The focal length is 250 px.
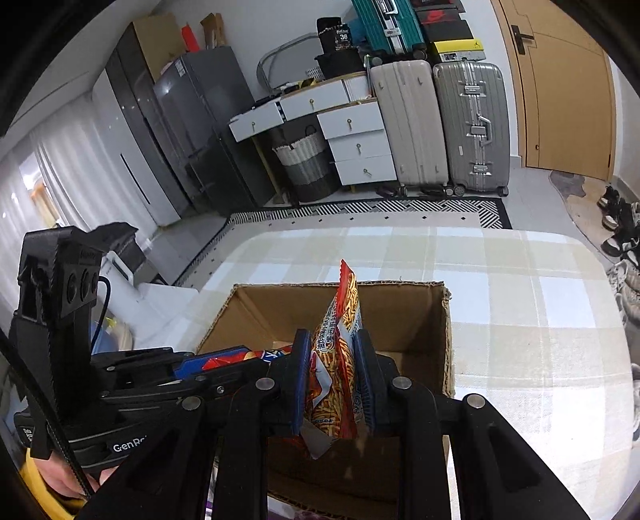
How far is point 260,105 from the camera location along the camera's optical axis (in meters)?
1.22

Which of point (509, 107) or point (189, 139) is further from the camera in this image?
point (189, 139)

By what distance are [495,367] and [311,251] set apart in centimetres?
32.8

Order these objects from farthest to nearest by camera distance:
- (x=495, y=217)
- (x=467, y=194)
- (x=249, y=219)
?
1. (x=249, y=219)
2. (x=467, y=194)
3. (x=495, y=217)

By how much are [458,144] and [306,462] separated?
1.38m

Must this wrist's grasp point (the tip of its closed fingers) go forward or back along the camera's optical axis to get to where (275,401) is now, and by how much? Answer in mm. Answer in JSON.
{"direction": "back", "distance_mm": 57}

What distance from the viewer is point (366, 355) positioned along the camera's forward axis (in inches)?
3.70

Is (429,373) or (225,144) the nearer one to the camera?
(429,373)

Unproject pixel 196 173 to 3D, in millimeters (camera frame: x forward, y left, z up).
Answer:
(1806, 1202, 930)

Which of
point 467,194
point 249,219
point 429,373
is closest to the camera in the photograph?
point 429,373

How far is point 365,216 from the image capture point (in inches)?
51.65

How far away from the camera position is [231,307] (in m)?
0.23

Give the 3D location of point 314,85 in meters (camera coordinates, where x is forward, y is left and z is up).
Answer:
(1.050, 0.097, 1.068)

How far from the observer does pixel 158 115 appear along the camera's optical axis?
1.40m

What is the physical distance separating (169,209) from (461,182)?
9.736ft

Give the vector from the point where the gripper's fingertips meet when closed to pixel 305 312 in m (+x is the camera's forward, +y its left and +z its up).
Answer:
(0.105, 0.026, 0.003)

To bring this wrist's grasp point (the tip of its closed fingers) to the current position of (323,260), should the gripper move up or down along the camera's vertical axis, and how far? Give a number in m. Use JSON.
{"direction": "up", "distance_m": 0.064}

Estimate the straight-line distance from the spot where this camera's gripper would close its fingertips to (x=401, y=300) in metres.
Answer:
0.08

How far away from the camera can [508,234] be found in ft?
0.98

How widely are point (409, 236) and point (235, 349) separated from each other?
30.6 centimetres

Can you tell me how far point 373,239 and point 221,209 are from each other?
205.2cm

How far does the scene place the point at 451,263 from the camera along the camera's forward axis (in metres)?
0.30

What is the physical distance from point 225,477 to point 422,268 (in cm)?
31.4

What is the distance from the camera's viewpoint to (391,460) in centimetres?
16.0

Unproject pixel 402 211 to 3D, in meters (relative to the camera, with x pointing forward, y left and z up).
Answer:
(1.254, -0.383, 0.360)

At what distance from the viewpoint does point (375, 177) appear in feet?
4.53

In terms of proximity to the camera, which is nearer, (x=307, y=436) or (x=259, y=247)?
(x=307, y=436)
